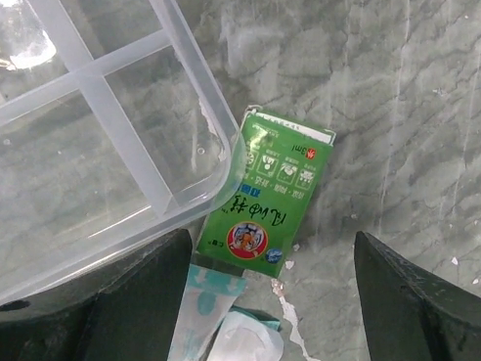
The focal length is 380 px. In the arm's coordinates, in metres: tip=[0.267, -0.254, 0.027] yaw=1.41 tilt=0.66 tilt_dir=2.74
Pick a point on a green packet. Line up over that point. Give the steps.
Green packet: pixel (264, 193)
Where the gripper would land: (289, 243)
Offset right in the picture ≈ -0.010 m
Offset up in the picture ≈ 0.022 m
Picture right, in the arm's axes = (cos(yaw), sin(yaw)) = (cos(1.41), sin(1.41)) = (0.160, 0.987)
Picture up, in the arm's axes = (-sin(yaw), cos(yaw)) = (-0.987, 0.160)
Move = offset right * picture right + offset up * picture up = -0.010 * (0.160, 0.987) + 0.022 * (-0.987, 0.160) = (-0.023, -0.006) m
Goal = tip + move = (0.267, -0.254) + (-0.023, -0.006) = (0.244, -0.260) m
Distance to move = sqrt((-0.023)^2 + (-0.006)^2) = 0.024 m
Lined up already (within 0.02 m)? 0.024 >= 0.02, so no
